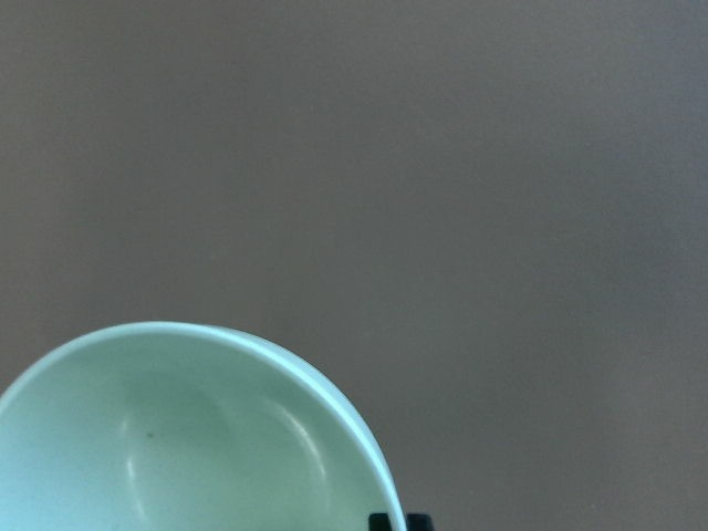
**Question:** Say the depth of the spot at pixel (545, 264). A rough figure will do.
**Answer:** It's roughly 20 cm from the lens.

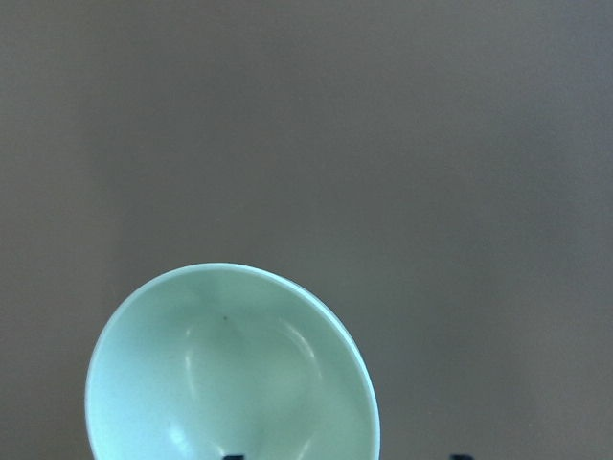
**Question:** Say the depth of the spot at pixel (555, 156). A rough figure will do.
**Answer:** It's roughly 20 cm from the lens.

